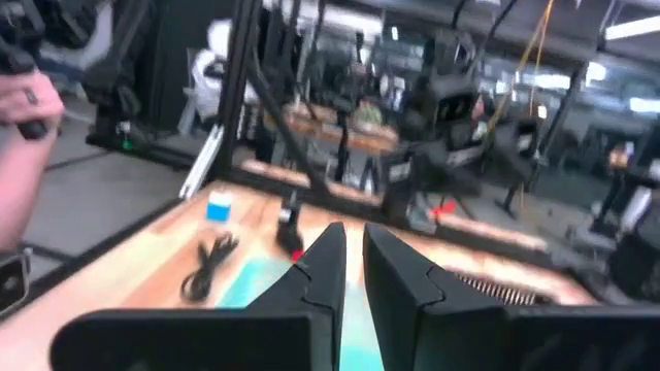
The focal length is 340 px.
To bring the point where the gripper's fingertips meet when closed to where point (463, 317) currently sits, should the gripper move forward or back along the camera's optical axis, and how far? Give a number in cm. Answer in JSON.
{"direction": "back", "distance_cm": 6.1}

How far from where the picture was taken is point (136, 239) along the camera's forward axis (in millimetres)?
414

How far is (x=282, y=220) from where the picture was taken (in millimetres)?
541

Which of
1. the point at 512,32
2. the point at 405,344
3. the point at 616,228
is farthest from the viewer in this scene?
the point at 512,32

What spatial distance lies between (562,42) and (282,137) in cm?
405.5

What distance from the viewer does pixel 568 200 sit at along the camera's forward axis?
372.5 cm

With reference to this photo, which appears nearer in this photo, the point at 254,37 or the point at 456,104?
the point at 456,104

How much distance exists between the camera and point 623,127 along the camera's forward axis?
11.365 feet

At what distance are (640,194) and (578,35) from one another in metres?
1.73

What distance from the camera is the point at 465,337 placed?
0.05 m

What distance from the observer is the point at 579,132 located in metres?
3.59

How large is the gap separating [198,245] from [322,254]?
0.38 meters

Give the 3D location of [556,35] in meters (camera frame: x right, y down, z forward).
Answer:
(2.378, -1.563, 3.476)

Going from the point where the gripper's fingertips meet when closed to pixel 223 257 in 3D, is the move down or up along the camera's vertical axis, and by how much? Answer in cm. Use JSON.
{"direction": "down", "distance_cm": 6.7}

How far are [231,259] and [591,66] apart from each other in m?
4.36

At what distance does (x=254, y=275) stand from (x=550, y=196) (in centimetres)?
431.4

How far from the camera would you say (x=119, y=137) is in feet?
2.13

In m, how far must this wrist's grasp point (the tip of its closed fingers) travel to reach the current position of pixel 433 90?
0.28

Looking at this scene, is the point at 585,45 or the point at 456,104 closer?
the point at 456,104

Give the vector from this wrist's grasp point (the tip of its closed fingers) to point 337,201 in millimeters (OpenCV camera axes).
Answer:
(7, 14, 553)

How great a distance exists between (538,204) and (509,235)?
3.66 m

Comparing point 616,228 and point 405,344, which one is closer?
point 405,344

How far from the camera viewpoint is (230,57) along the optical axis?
58.3 cm

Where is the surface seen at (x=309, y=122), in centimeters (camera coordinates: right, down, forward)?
(-9.2, -30.2, 161.7)

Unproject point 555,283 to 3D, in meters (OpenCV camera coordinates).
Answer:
(0.408, 0.178, 0.600)

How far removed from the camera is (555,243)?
2.92 m

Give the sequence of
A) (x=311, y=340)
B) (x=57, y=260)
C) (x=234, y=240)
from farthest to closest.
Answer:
(x=234, y=240)
(x=57, y=260)
(x=311, y=340)
